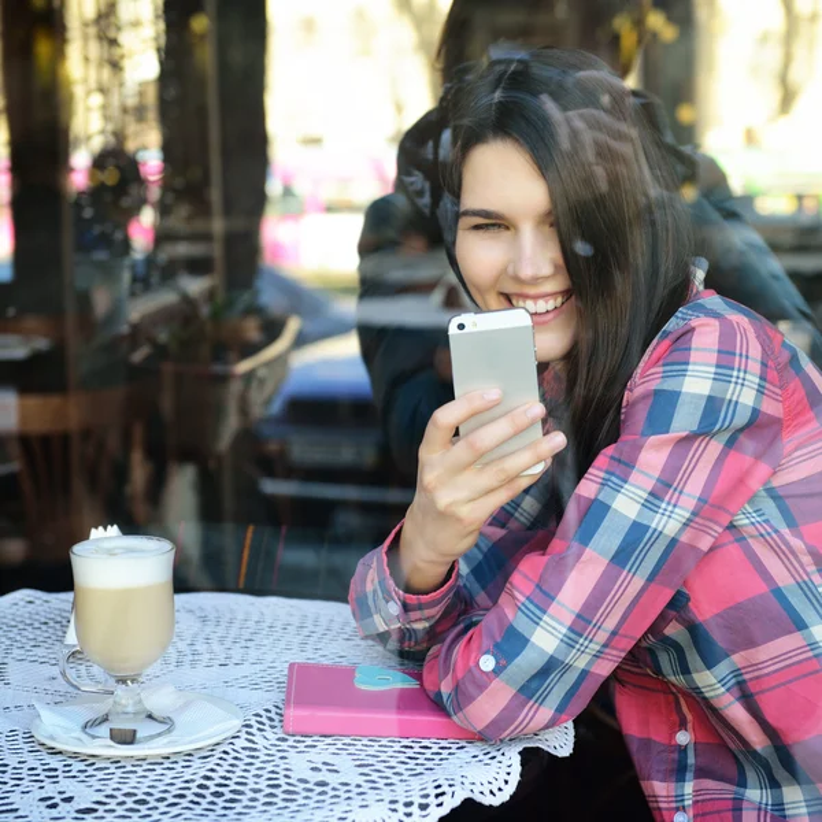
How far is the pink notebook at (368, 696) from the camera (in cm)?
99.0
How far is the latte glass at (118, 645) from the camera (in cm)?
97.2
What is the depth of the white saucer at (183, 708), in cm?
91.6
